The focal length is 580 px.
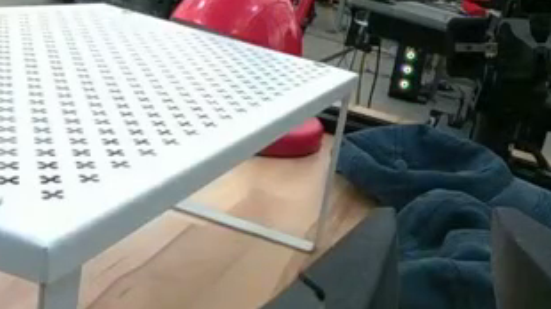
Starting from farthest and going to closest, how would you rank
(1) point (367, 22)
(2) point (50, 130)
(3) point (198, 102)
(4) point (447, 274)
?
(1) point (367, 22) → (4) point (447, 274) → (3) point (198, 102) → (2) point (50, 130)

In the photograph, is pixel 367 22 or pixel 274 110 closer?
pixel 274 110

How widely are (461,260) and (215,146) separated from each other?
9.65 inches

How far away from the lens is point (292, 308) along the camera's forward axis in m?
0.069

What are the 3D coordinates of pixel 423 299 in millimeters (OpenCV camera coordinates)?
(107, 104, 406)

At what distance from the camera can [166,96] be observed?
1.051 ft

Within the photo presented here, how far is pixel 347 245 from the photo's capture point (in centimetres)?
8.7

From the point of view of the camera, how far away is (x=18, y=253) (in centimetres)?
18.7

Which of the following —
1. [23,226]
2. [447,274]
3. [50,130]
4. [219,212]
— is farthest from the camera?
[219,212]

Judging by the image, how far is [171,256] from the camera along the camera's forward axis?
0.494 m

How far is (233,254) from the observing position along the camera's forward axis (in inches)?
19.96

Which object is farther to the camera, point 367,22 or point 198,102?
point 367,22

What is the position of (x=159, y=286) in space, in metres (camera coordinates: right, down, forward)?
(-0.082, 0.097, 0.452)

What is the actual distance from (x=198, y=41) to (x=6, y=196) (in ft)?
0.881

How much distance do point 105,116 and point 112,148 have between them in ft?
0.116

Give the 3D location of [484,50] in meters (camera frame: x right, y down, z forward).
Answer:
(0.212, -0.106, 0.557)

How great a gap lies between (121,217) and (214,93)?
5.65 inches

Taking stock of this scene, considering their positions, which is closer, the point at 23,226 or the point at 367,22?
the point at 23,226

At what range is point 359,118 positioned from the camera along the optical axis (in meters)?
0.807

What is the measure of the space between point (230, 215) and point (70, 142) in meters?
0.323

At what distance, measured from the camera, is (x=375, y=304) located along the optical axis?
75mm

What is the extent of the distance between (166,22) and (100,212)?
12.57 inches

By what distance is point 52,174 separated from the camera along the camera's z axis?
221mm
